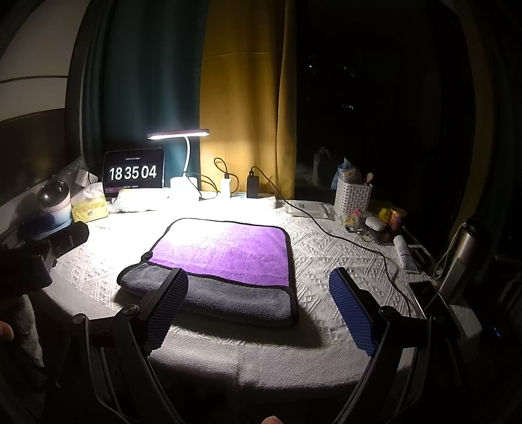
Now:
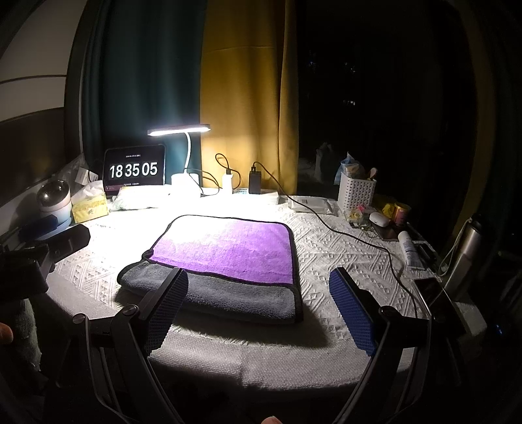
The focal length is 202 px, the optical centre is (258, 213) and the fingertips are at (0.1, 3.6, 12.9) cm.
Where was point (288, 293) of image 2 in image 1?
[284, 295]
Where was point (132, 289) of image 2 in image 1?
[132, 290]
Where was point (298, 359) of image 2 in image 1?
[293, 359]
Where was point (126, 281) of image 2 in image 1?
[125, 283]
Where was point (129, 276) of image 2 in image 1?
[128, 277]
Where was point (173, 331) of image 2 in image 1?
[172, 331]
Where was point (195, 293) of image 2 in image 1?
[194, 294]
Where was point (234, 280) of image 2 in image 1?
[231, 282]
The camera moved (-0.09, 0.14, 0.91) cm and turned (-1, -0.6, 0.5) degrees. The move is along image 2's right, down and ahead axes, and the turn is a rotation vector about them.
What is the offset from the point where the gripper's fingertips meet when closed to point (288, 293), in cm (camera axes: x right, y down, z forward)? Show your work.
Same point in image 1: (284, 295)
Lens distortion: small
Corrected for the turn = (284, 295) rotated by (1, 0.6, -0.5) degrees = (287, 291)
Disparity in y = 291 - 293 = -2 px, too small to triangulate
Depth ~ 28.6 cm
Right of the camera ~ 4.6 cm
Down from the camera ~ 12.2 cm
From the fingertips = (right, down, depth) - fingertips = (4.6, 12.2, 28.6) - (0.1, 3.6, 12.9) = (4.5, 8.6, 15.7) cm
Between the fingers? no
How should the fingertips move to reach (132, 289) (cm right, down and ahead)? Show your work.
Same point in image 1: (132, 290)
Lens distortion: too large to triangulate
Depth ~ 26.0 cm
Right of the camera ~ -20.2 cm
Down from the camera ~ 12.2 cm
From the fingertips = (right, down, depth) - fingertips = (-20.2, 12.2, 26.0) - (0.1, 3.6, 12.9) = (-20.3, 8.6, 13.1) cm
Between the fingers? no
